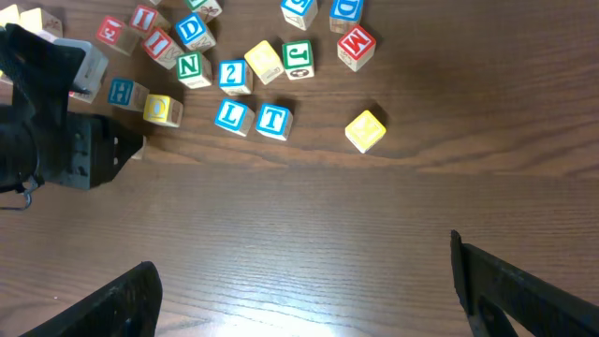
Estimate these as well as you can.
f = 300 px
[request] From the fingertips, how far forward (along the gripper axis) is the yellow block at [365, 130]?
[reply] 220 mm.
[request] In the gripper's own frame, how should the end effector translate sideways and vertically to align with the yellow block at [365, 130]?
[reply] 67 mm to the right, 22 mm down.
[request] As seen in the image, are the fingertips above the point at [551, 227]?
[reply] No.
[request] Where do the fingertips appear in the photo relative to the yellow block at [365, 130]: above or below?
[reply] Below.
